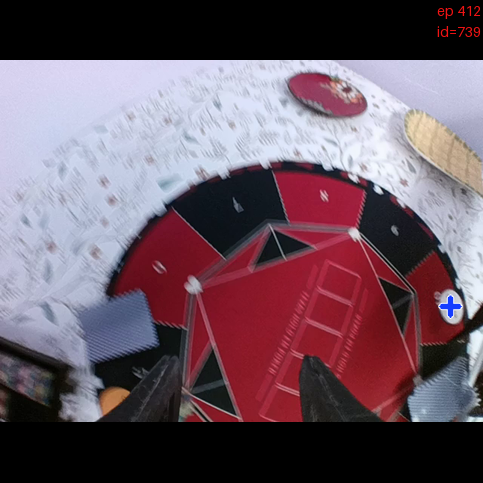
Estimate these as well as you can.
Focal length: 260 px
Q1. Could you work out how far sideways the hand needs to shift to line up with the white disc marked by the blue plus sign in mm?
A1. 284 mm right, more or less.

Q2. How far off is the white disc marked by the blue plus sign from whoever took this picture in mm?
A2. 257 mm from the camera.

